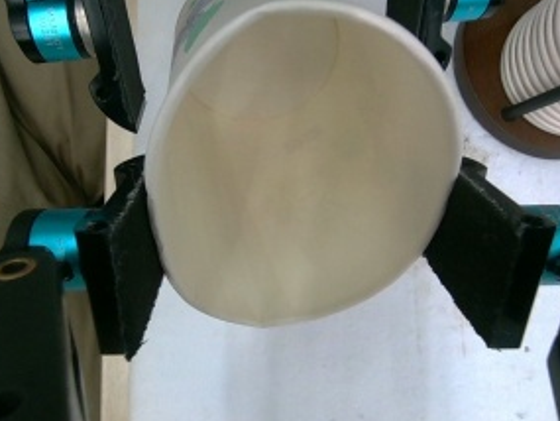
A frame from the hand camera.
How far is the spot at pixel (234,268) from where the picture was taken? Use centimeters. 10.4 centimeters
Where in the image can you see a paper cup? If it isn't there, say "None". (291,154)
